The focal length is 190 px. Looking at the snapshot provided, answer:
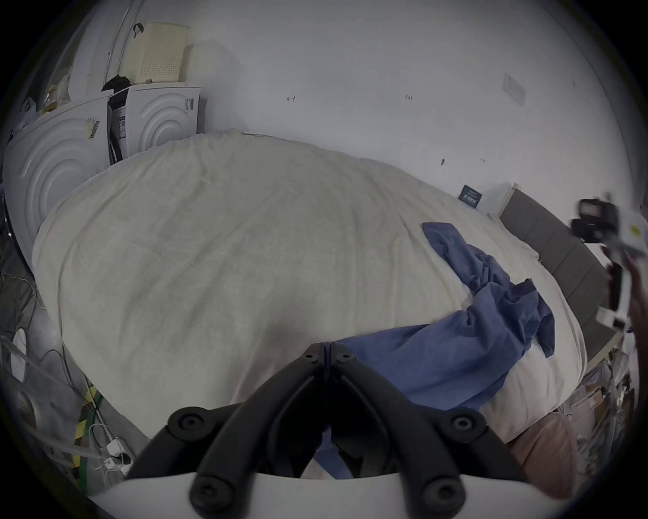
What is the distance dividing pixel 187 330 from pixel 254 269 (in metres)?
0.099

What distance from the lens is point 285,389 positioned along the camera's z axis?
2.53 inches

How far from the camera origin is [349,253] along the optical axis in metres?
0.268

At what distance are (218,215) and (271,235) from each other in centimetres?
9.6

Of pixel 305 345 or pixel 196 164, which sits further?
pixel 196 164

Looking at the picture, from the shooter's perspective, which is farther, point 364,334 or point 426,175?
point 426,175

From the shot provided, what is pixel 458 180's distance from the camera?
38.95 inches

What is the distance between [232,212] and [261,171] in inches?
8.02

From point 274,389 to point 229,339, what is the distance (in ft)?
0.348

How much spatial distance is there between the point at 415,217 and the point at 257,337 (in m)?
0.449

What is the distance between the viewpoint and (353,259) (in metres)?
0.260

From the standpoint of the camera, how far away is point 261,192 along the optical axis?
34.4 cm

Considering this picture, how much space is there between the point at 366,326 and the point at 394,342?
34 millimetres

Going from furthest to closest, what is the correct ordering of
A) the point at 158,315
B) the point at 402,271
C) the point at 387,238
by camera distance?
1. the point at 387,238
2. the point at 402,271
3. the point at 158,315

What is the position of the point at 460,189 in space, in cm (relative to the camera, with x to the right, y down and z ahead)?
(91.0, -47.0, 101.9)

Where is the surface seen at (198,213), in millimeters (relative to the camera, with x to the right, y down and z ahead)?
(-199, -75, 258)

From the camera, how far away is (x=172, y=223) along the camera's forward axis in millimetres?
226

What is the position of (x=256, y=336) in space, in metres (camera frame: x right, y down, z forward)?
(-0.060, 0.067, 0.155)

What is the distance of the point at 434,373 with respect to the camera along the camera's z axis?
0.508ft

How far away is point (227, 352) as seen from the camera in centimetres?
13.7

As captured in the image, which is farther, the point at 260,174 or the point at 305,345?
the point at 260,174

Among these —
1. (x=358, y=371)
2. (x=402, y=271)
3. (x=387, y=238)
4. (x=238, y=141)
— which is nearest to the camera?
(x=358, y=371)

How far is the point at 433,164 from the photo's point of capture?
3.173 ft
